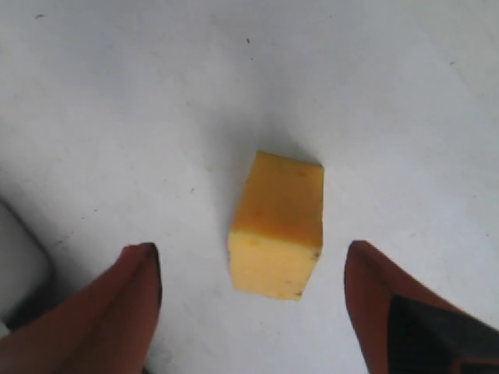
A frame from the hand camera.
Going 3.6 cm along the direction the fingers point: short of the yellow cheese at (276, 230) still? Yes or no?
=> no
